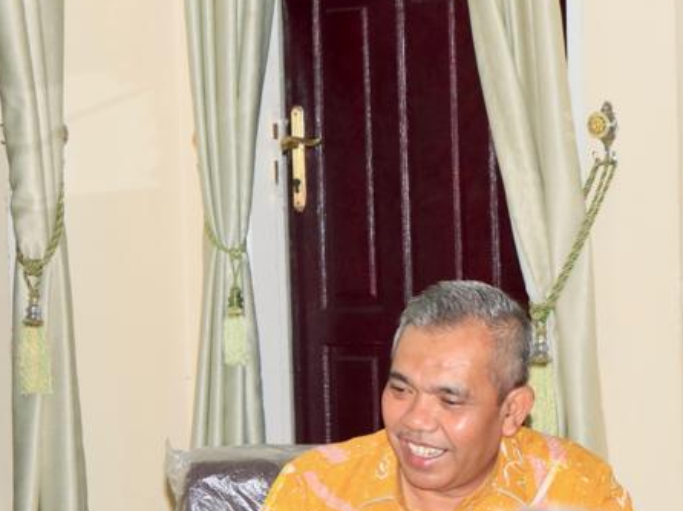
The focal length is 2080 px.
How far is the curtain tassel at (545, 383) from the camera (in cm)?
585.2
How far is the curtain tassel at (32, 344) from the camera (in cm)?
646.1
